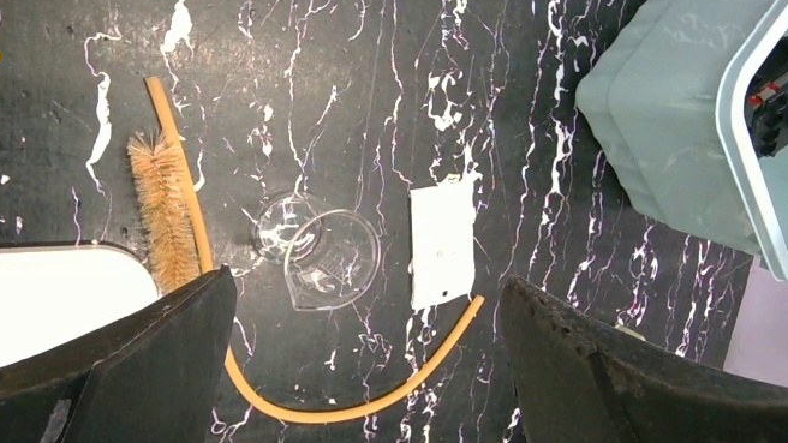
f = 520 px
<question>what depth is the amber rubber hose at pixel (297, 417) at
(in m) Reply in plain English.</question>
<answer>The amber rubber hose at pixel (297, 417) has a depth from the camera of 0.375 metres.</answer>
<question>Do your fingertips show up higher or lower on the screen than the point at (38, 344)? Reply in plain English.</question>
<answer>The fingertips are higher in the 2D image.</answer>
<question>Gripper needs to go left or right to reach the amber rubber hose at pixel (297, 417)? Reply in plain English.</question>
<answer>In this image, the amber rubber hose at pixel (297, 417) sits on the gripper's left.</answer>
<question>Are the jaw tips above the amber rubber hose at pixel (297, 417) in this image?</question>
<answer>Yes.</answer>
